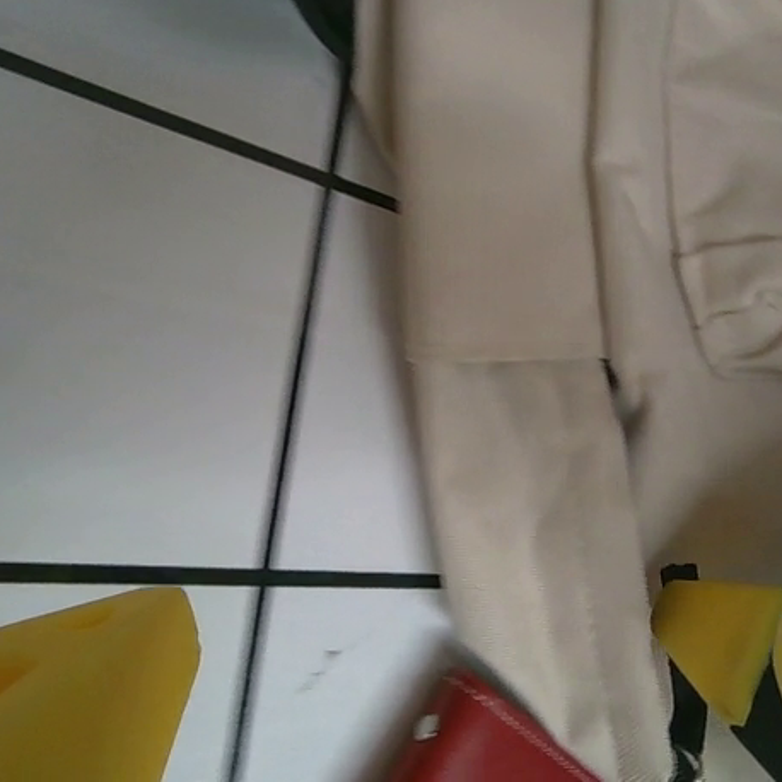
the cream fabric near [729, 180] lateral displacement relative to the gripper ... Right: 75 mm
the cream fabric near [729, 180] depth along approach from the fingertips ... 144 mm
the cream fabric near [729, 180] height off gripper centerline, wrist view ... Up: 34 mm
